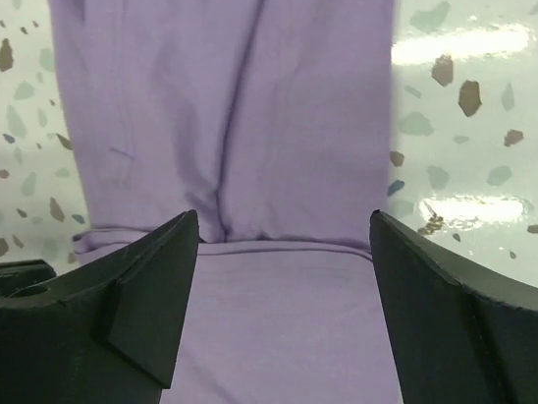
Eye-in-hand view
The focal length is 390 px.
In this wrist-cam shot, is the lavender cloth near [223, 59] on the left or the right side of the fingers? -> Left.
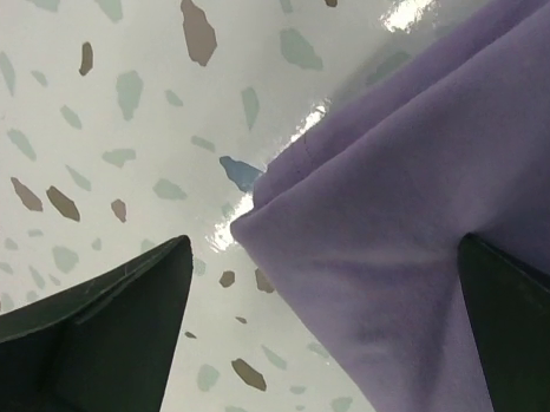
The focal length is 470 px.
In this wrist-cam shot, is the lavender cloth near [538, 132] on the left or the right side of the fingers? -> Right.
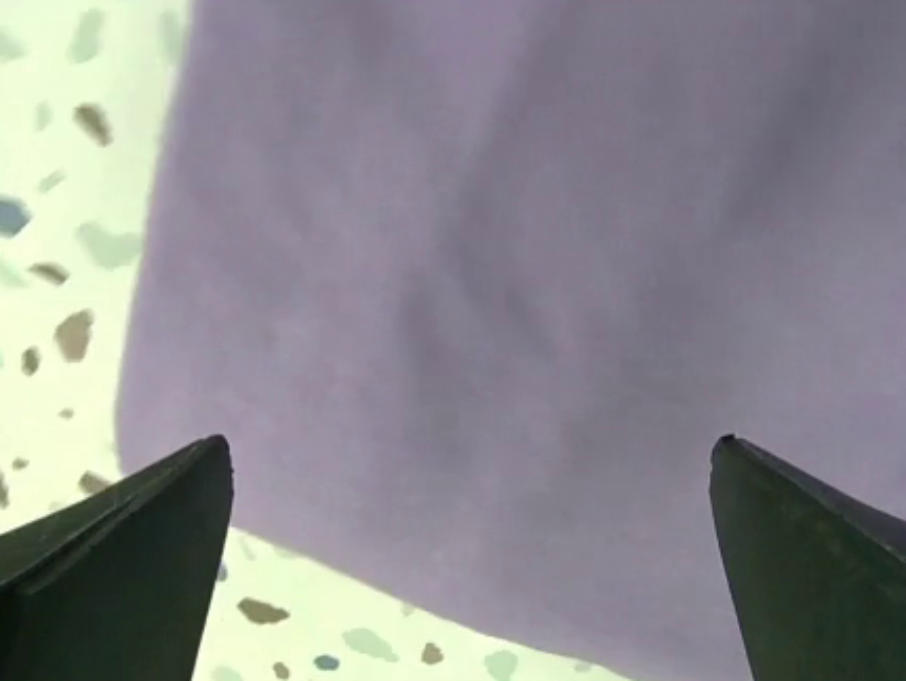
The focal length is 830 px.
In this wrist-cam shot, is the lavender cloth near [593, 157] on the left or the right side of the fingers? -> Right.
